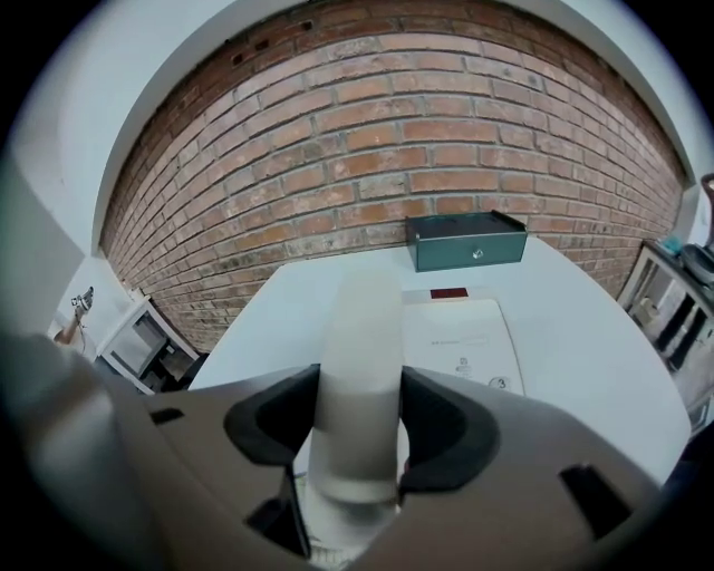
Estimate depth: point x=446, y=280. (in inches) approx. 11.6 in
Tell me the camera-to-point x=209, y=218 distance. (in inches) approx. 17.2 in
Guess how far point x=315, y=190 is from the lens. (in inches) approx. 15.0 in
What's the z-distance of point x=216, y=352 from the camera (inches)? approx. 9.6 in
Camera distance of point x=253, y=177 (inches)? approx. 14.4 in
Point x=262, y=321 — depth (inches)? approx. 11.8 in
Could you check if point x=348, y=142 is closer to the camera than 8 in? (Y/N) N
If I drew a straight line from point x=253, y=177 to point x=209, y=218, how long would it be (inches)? approx. 9.6 in
